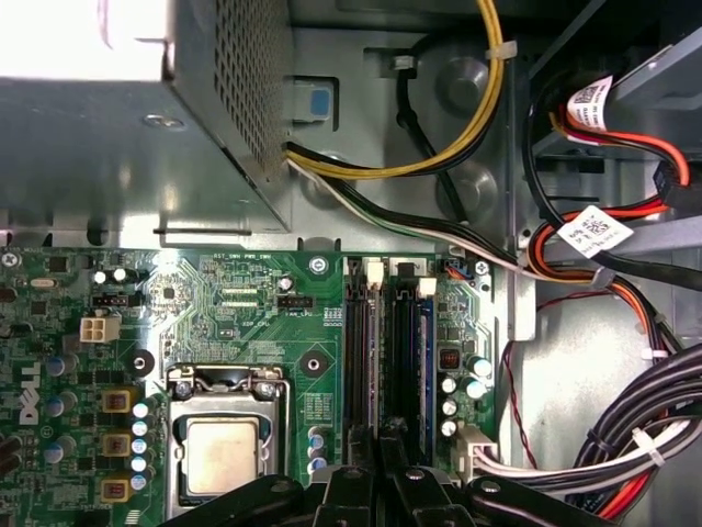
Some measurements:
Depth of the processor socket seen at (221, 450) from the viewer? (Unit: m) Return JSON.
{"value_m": 0.182}
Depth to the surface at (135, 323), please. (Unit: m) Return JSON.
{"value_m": 0.188}
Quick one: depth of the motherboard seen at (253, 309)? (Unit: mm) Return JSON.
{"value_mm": 190}
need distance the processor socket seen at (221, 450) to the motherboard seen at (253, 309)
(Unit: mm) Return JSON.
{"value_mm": 61}
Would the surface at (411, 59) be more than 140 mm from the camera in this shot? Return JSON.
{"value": true}
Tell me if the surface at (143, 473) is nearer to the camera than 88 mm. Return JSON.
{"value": false}
